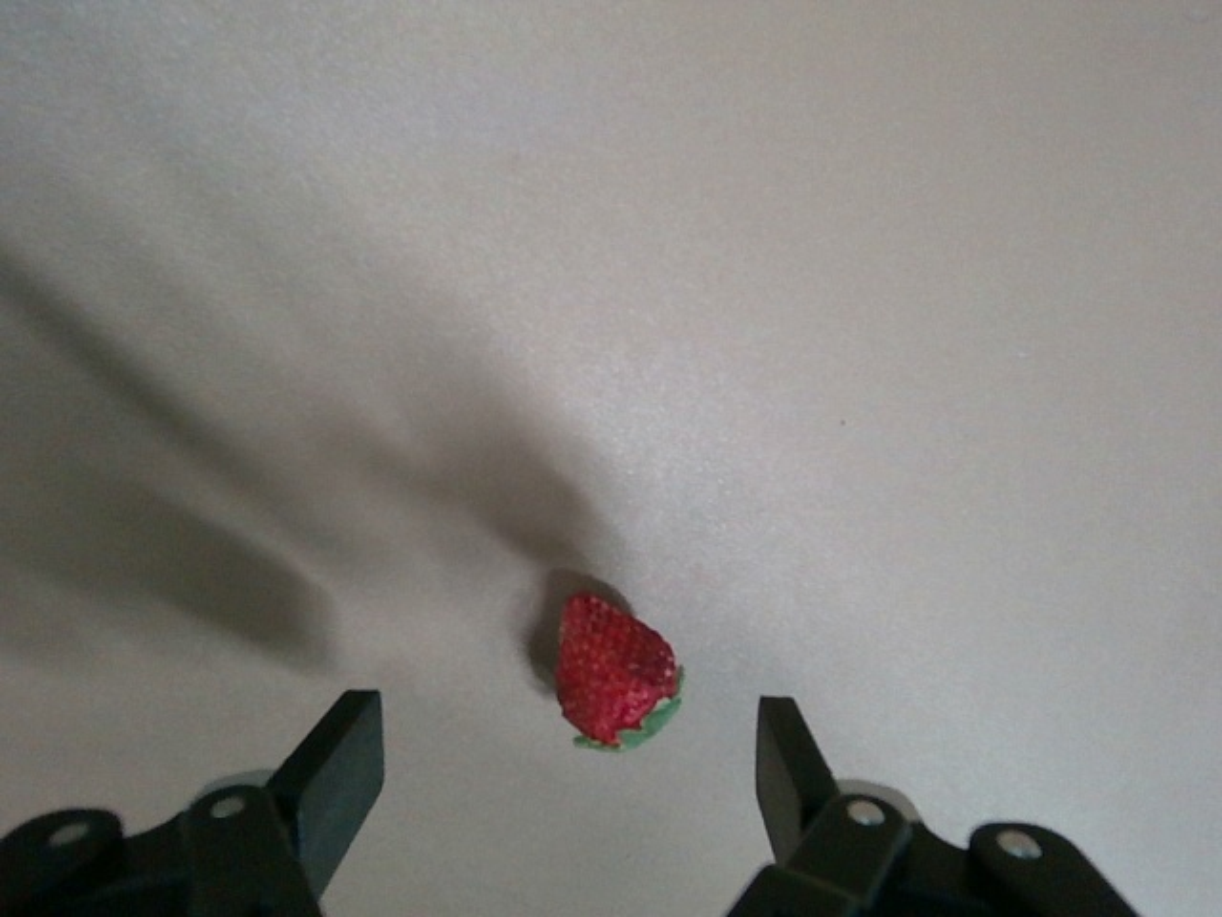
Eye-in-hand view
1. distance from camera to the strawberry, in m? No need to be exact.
0.17m
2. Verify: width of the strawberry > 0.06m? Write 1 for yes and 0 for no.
0
